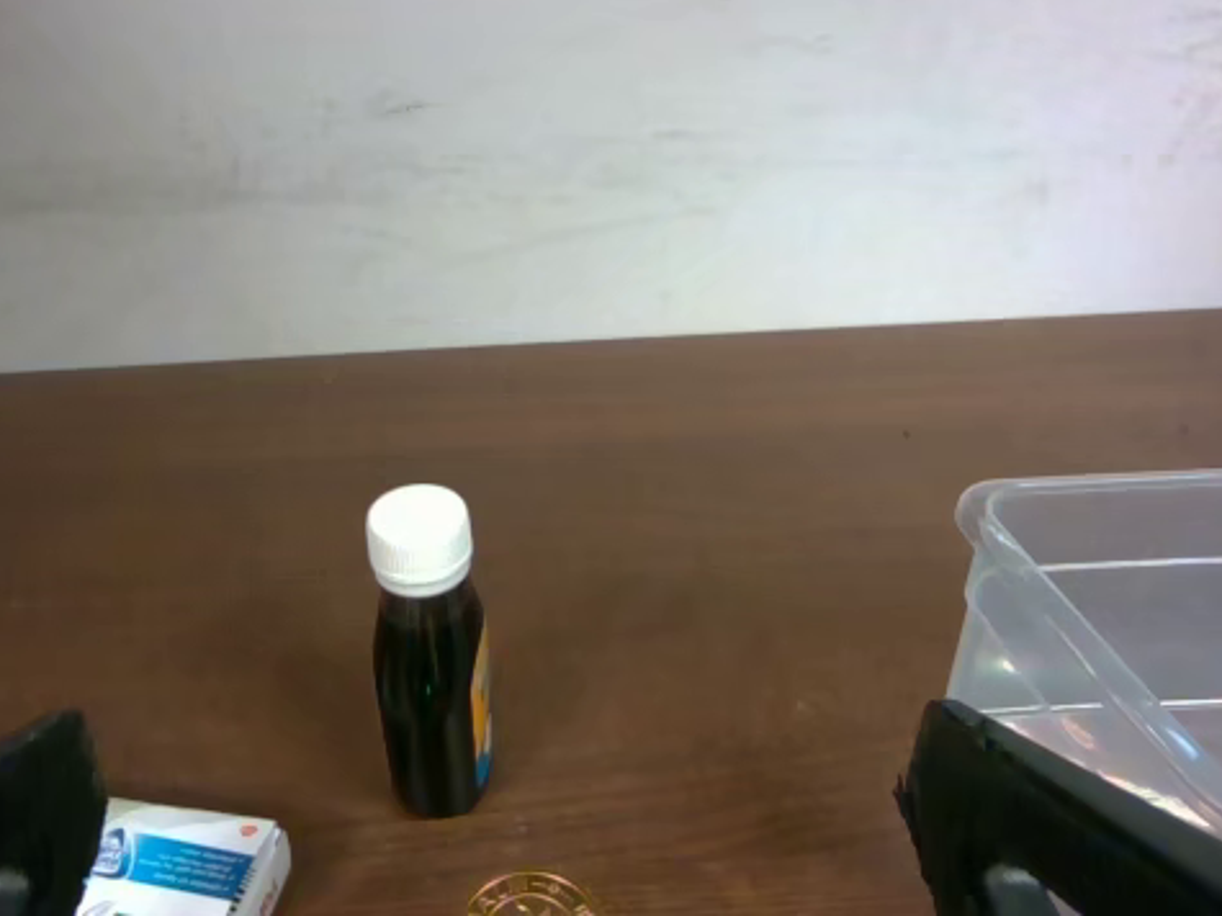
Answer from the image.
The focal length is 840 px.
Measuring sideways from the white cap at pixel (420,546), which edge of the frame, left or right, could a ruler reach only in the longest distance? right
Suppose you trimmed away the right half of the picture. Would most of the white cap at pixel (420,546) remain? yes
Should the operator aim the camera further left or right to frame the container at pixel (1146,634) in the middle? right
